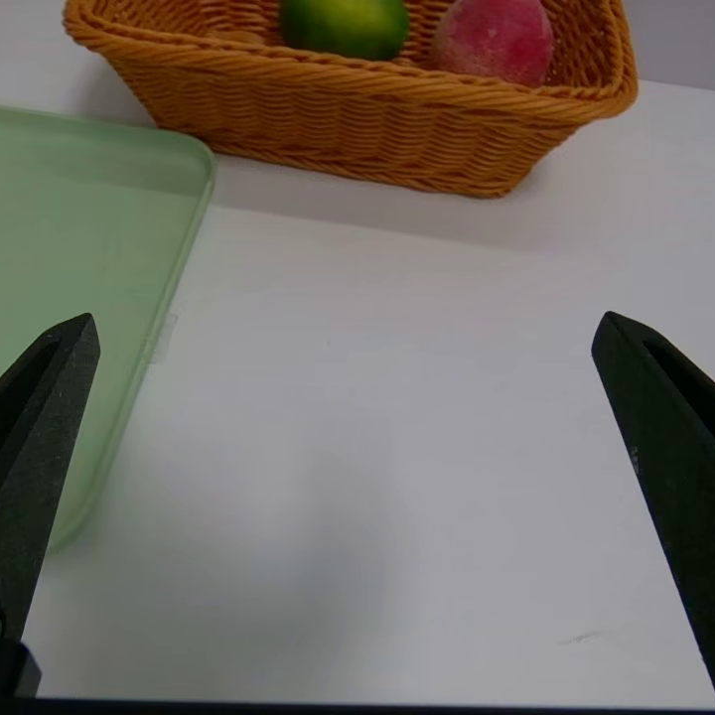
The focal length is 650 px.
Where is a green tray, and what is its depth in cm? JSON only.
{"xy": [25, 212], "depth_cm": 35.9}
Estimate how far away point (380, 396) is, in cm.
30.2
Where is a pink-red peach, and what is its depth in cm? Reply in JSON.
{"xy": [493, 41], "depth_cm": 35.8}
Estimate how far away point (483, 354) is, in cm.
32.0
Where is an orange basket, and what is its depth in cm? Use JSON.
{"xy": [395, 122], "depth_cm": 33.7}
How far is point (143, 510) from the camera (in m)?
0.266
